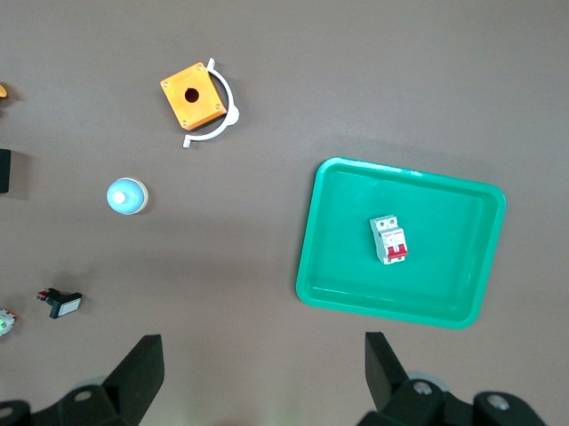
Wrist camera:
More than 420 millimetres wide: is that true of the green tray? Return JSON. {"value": false}
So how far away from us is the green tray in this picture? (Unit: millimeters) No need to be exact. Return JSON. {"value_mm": 614}
